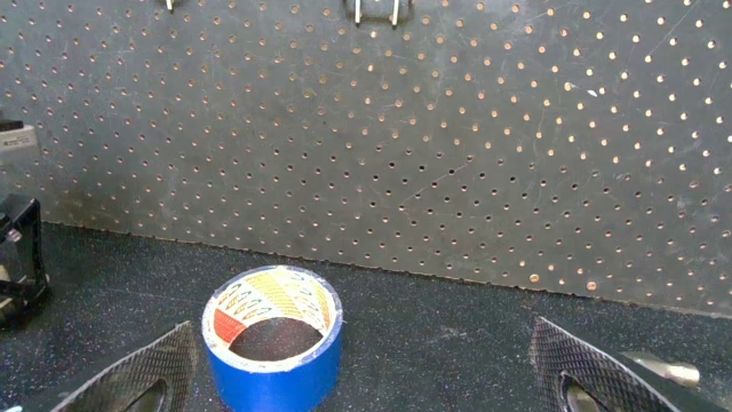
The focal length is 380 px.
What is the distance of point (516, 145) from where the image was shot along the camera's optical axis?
0.30 meters

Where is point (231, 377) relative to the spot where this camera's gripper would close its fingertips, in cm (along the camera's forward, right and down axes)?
(12.4, -8.0, 7.0)

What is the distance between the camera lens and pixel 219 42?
0.31 metres

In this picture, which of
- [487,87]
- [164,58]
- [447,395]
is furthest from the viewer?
[164,58]

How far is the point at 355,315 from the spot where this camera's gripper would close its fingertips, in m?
0.22

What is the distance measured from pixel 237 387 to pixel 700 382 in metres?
0.33

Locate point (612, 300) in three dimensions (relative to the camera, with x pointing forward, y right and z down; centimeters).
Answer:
(34.1, 22.8, 8.3)

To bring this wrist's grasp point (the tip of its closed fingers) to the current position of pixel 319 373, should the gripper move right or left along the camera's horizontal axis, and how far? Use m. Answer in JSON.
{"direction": "left", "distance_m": 0.029}

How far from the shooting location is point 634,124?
0.28m

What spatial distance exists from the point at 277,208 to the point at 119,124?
6.52 inches

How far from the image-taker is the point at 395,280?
1.152ft

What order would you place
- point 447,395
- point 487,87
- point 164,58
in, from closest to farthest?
point 447,395 → point 487,87 → point 164,58

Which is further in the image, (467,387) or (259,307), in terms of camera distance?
(259,307)

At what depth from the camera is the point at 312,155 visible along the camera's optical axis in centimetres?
33.0

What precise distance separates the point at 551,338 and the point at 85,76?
0.41 metres

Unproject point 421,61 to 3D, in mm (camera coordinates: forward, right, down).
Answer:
(288, 44, -115)

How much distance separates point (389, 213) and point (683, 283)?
26.5cm

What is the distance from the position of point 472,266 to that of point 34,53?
438 mm

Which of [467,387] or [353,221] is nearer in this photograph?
[467,387]

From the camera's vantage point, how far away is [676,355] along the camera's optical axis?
29.5cm

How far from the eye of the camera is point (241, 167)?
34.5 cm

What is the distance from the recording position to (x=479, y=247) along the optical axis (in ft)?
1.11

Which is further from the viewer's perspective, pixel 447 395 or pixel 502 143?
pixel 502 143

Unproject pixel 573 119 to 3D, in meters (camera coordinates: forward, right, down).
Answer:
(0.288, 0.162, -0.070)

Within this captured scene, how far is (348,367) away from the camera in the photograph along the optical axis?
26.7 cm

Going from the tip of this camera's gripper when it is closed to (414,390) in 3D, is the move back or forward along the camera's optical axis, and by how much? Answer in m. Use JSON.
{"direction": "forward", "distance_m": 0.156}

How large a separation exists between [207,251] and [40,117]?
20.0cm
